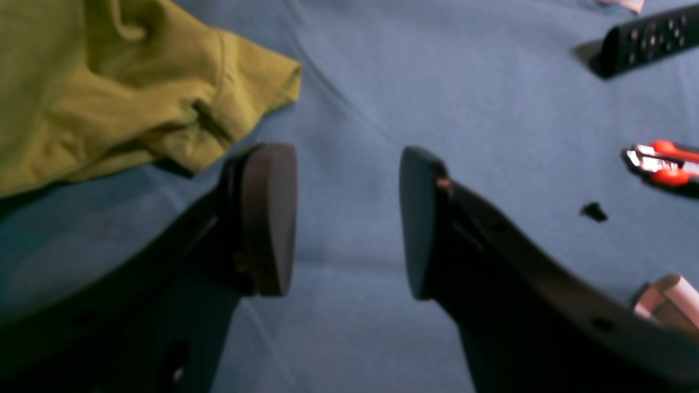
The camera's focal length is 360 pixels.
Quick check: how far is point 489,40 from the black remote located at 655,36? (in millimeters) Number only.
140
Tell me how far into the scene point 534,99 sits, measured from the camera. (in millimeters) Number only.
265
Tell me which of the black remote located at 655,36 and point 345,120 sits nearer to the lens.
point 345,120
Who is nearer to the camera, point 438,42 or point 186,16?
point 186,16
Camera distance of point 554,214? (in millimeters) Number only.
238
